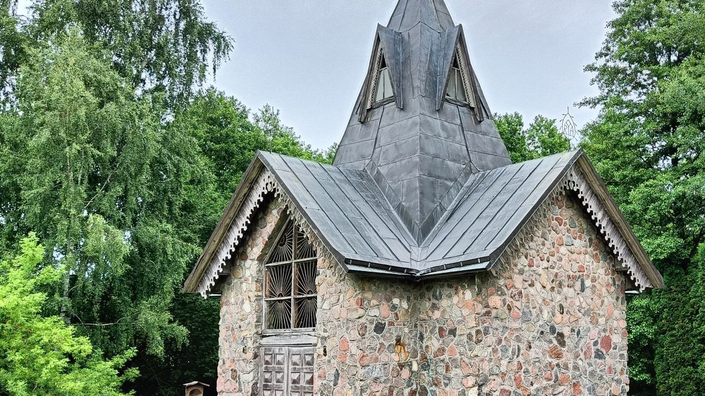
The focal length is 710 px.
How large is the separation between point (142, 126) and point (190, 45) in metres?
4.01

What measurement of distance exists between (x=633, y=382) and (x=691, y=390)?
94.4 inches

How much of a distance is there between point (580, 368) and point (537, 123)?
70.8 feet

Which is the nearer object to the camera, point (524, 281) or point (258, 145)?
point (524, 281)

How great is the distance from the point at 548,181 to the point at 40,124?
1394 centimetres

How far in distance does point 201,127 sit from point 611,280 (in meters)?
17.7

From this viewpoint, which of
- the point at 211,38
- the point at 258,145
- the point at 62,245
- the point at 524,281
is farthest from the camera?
the point at 258,145

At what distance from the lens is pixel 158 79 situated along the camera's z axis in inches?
867

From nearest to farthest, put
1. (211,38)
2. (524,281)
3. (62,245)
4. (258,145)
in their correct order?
1. (524,281)
2. (62,245)
3. (211,38)
4. (258,145)

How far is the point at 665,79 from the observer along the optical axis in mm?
19224

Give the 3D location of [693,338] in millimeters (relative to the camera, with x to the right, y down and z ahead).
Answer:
(8627, 3563, 17099)

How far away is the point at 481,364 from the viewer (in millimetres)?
9315

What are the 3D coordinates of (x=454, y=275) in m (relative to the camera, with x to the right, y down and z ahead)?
(1.41, 1.07, 9.70)

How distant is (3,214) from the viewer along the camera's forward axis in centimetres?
2095

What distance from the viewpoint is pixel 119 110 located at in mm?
19095

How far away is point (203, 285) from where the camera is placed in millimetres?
12939

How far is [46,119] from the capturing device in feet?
59.2

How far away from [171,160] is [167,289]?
365 cm

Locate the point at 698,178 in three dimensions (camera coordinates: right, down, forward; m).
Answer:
(8.20, -0.48, 16.10)

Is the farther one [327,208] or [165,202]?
[165,202]

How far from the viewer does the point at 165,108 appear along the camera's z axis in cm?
2215

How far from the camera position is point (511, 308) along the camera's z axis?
31.7 feet

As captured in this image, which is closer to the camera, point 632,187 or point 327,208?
point 327,208
